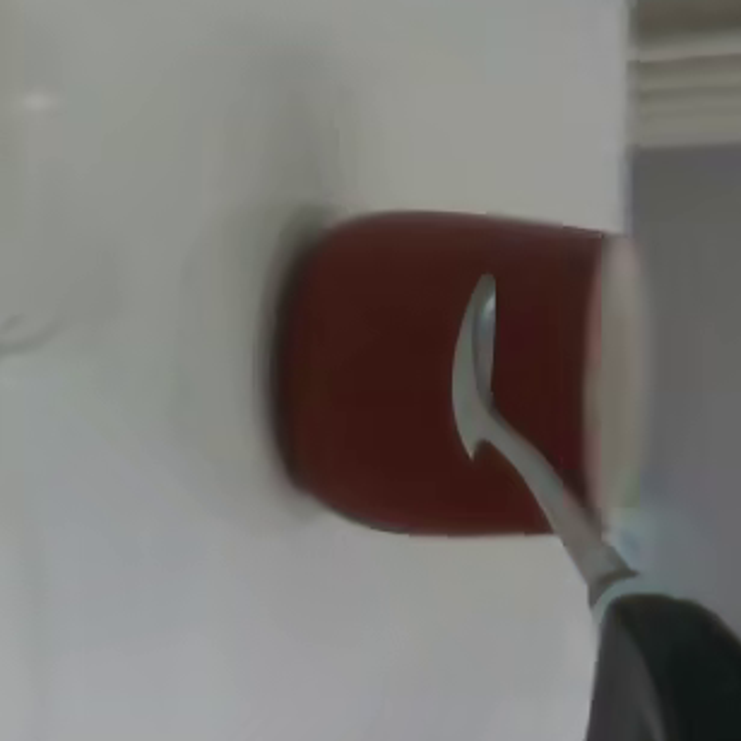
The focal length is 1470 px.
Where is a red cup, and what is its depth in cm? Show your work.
Pixel: (378, 292)
Endpoints: (275, 374), (643, 374)
Apparent size = 643 - 275 = 368 px
Real size: about 10.0 cm
Depth = focal length * real size / apparent size = 1470 * 10.0 / 368 = 39.9 cm
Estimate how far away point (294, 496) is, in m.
0.424
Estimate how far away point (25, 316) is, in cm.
29.6
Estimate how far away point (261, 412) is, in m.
0.401
